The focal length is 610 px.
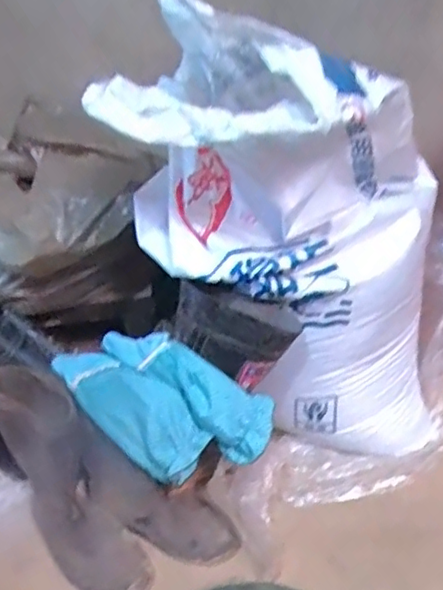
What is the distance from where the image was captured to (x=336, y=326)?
2.771 ft

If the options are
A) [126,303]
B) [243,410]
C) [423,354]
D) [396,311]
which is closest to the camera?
[243,410]

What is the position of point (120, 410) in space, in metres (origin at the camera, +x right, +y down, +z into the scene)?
(-0.136, 0.156, 0.818)

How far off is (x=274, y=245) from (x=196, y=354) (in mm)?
179

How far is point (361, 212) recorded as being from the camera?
794 millimetres

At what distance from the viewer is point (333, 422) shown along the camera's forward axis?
957 millimetres

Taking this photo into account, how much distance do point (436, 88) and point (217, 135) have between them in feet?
2.521

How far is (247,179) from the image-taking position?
2.532ft

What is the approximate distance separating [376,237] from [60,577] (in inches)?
25.90

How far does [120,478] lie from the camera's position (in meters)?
0.902

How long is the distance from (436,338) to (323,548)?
39.4 cm

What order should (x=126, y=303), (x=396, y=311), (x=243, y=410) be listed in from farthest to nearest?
(x=126, y=303) > (x=396, y=311) > (x=243, y=410)

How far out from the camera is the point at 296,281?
0.792 m

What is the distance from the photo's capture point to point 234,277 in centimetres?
78.7

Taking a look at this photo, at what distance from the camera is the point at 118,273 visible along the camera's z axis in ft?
3.472

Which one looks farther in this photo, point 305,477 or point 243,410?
point 305,477

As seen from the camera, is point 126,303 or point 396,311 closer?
point 396,311

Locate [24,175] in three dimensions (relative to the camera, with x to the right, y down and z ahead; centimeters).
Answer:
(-29.8, -18.0, 96.1)

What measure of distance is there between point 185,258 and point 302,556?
0.466m

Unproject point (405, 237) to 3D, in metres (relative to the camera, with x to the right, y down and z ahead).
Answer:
(0.248, -0.077, 0.819)

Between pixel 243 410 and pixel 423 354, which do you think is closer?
pixel 243 410

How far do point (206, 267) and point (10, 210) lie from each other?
365 millimetres

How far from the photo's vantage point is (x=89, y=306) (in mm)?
1109
